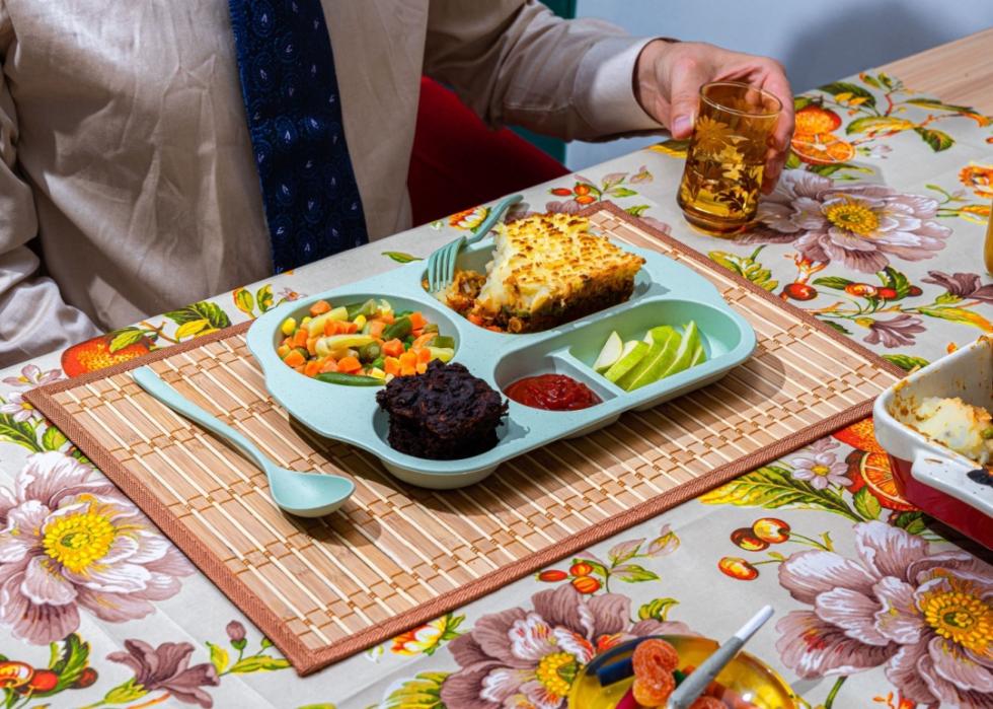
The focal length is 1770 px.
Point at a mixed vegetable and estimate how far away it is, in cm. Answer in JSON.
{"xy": [362, 343], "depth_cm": 99.1}
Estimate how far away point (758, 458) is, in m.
0.954
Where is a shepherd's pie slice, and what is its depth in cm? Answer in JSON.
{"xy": [550, 275], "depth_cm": 101.6}
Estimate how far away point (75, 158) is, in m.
1.171
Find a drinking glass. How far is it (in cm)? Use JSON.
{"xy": [727, 156], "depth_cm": 114.7}
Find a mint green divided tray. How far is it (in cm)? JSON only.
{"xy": [507, 361], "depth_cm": 99.2}
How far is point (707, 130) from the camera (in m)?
1.149
